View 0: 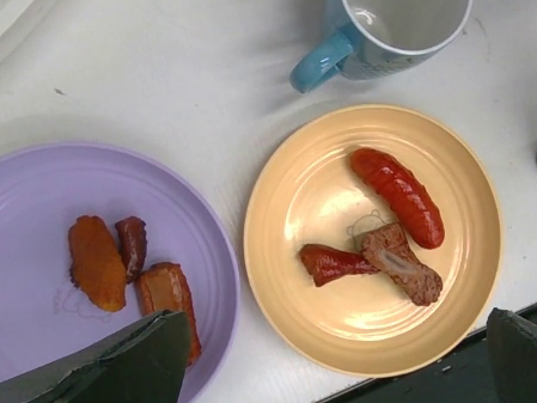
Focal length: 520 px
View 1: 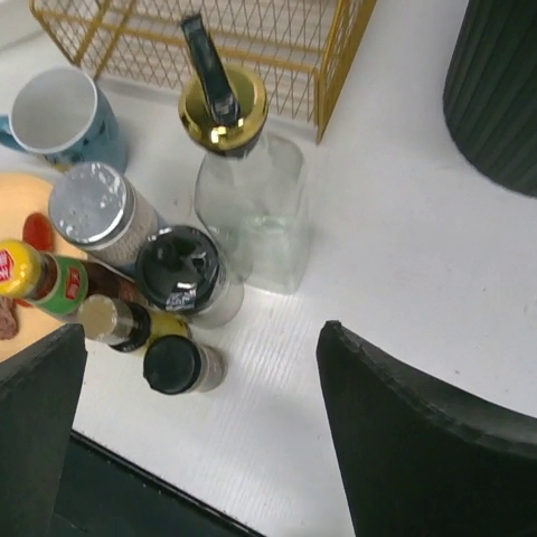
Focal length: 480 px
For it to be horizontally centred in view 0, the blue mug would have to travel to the left.
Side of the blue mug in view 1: left.
